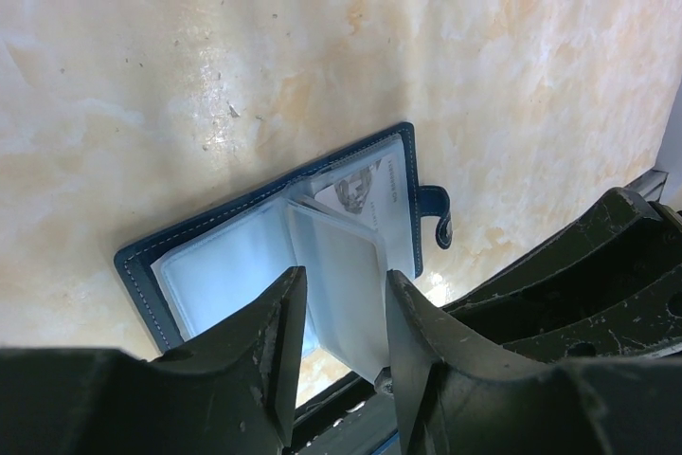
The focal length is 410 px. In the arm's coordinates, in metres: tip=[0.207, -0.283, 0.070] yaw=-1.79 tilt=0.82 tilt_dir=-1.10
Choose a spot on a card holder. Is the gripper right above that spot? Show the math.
Card holder: at (142, 258)
Going straight down, the gripper lands at: (275, 240)
Offset right in the picture ≈ -0.054 m
Offset up in the picture ≈ 0.006 m (measured in the arm's xy plane; from this camera angle, the point appears below the landing spot)
Picture right, in the arm's axes = (cos(yaw), sin(yaw)) = (cos(-1.79), sin(-1.79)) = (-0.217, -0.976)
Picture up, in the arm's axes = (-sin(yaw), cos(yaw)) = (0.976, -0.217)
Move = offset right × picture right + offset up × picture up = -0.054 × (-0.217, -0.976) + 0.006 × (0.976, -0.217) = (0.018, 0.051) m
New position = tip + move = (0.207, -0.283) + (0.018, 0.051) = (0.225, -0.232) m
Length of the move = √(0.018² + 0.051²) = 0.054 m
Lined up (within 0.02 m)? 0.054 ≥ 0.02, so no
